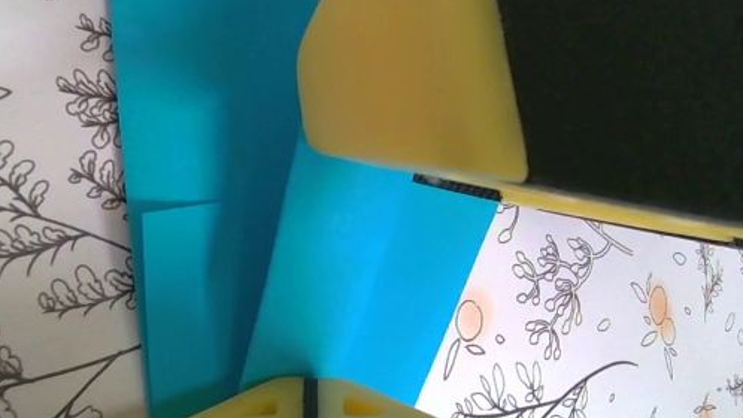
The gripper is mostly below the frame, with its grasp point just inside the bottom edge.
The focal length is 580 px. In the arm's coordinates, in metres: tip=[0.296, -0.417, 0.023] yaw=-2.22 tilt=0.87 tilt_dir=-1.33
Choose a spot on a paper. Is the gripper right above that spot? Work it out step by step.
Paper: at (212, 58)
Where the gripper would land: (288, 401)
Error right in the image ≈ -0.017 m
Error up in the image ≈ 0.056 m
Image right, in the arm's axes = (cos(yaw), sin(yaw)) = (cos(-2.22), sin(-2.22)) = (-0.605, -0.797)
Image up, in the arm's axes = (-sin(yaw), cos(yaw)) = (0.797, -0.605)
Move = error right * image right + error up * image up = -0.017 * (-0.605, -0.797) + 0.056 * (0.797, -0.605) = (0.055, -0.020) m
Target = tip + move = (0.296, -0.417) + (0.055, -0.020) = (0.351, -0.437) m
Length of the move = sqrt(0.055^2 + (-0.020)^2) = 0.059 m
Lined up (within 0.02 m)? 0.059 >= 0.02, so no
